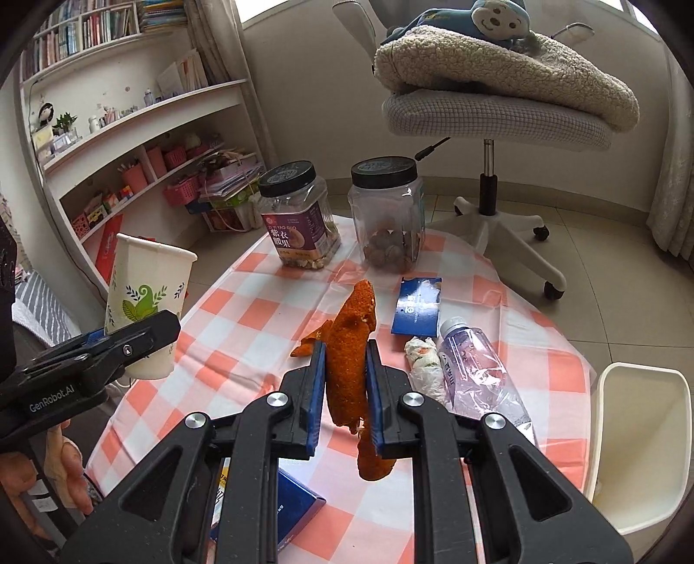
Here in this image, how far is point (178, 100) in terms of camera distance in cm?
70.3

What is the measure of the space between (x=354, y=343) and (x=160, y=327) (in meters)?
0.104

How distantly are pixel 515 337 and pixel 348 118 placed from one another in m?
1.142

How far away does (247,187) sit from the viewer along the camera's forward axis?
1.175m

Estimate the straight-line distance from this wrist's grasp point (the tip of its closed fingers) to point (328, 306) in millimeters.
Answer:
250

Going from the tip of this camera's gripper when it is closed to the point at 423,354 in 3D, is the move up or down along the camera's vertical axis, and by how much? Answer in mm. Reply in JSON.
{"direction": "down", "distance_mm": 36}

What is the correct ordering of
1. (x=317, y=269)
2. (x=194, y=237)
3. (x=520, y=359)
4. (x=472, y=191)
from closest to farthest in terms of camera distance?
(x=520, y=359)
(x=317, y=269)
(x=472, y=191)
(x=194, y=237)

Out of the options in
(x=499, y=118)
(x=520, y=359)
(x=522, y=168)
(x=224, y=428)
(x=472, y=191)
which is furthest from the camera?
(x=472, y=191)

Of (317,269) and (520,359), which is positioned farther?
(317,269)

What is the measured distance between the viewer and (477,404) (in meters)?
0.195

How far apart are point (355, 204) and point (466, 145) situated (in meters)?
0.925

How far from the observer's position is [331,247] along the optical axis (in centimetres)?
46.5

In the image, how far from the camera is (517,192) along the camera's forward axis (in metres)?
0.981

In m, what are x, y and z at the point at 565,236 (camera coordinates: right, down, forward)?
(0.843, -0.181, 0.766)

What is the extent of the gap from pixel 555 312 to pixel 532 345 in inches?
17.84

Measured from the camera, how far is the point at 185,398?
30.1 centimetres

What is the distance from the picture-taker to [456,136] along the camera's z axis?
0.347 metres

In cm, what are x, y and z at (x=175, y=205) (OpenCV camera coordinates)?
(-94.1, -42.8, 121.1)

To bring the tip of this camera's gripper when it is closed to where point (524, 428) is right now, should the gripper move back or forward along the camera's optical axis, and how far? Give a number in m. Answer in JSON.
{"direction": "forward", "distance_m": 0.033}

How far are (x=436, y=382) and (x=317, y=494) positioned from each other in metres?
0.157

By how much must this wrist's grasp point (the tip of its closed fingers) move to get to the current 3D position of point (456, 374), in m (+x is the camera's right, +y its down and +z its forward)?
(0.100, 0.048, 0.094)

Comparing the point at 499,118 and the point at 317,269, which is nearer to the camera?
the point at 499,118

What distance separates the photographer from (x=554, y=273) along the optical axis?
1.785 ft

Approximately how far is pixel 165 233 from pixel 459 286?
1437 millimetres

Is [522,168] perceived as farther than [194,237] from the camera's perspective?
No

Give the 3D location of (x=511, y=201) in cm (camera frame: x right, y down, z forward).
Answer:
(74.8, -37.4, 101.3)

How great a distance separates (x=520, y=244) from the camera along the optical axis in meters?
0.606
